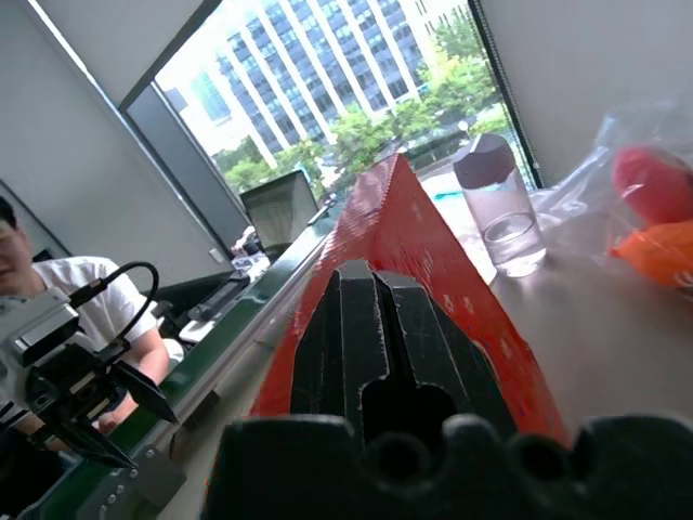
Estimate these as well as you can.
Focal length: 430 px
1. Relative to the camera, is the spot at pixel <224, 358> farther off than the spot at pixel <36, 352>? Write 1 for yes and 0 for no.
1
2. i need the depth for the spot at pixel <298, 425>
5.6 centimetres
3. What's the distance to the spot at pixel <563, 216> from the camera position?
48.5 centimetres
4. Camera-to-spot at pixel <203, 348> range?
58.7 centimetres
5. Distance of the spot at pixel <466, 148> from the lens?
45.5 centimetres
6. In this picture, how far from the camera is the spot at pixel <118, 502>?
42.7 centimetres
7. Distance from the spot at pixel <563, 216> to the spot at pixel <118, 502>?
56.5 centimetres
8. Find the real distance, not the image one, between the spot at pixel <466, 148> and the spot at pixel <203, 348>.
42.4 centimetres
